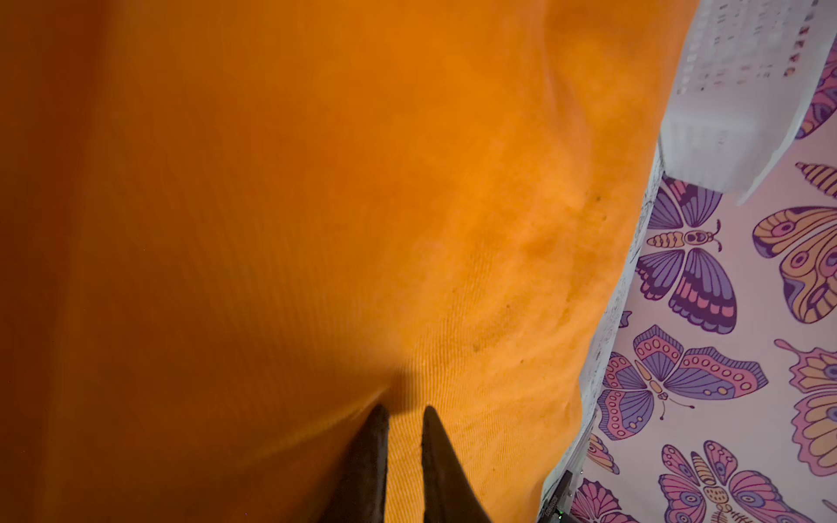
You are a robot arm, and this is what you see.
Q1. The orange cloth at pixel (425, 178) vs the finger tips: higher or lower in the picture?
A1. higher

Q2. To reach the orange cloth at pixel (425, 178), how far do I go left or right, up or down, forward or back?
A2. 0.2 inches right; 2.8 inches up; 0.3 inches forward

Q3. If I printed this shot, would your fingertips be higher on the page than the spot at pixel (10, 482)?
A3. yes

